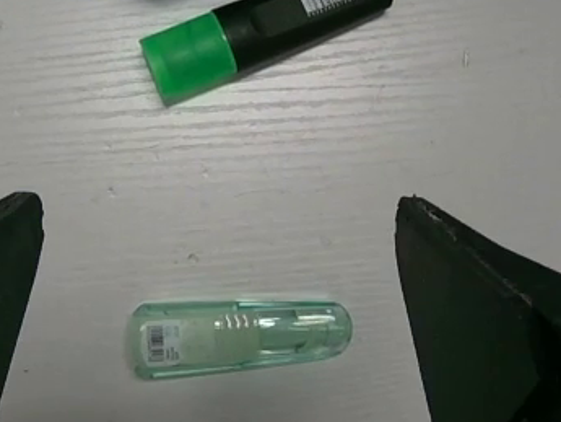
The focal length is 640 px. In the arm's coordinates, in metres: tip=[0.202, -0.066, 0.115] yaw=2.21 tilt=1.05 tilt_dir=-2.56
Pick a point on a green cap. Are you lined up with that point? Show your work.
Green cap: pixel (191, 59)
Where the gripper would land if lowered vertically: (200, 223)
Gap right in the image ≈ -0.004 m
Gap up in the image ≈ 0.063 m
Image right, in the arm's axes = (cos(yaw), sin(yaw)) = (cos(2.21), sin(2.21)) = (-0.597, 0.803)
Image up, in the arm's axes = (-sin(yaw), cos(yaw)) = (-0.803, -0.597)
Move = gap right * image right + gap up * image up = -0.004 * (-0.597, 0.803) + 0.063 * (-0.803, -0.597) = (-0.048, -0.041) m
New position = tip + move = (0.202, -0.066) + (-0.048, -0.041) = (0.154, -0.107) m
Length of the move = sqrt((-0.048)^2 + (-0.041)^2) = 0.063 m
Lined up (within 0.02 m)? 0.063 >= 0.02, so no
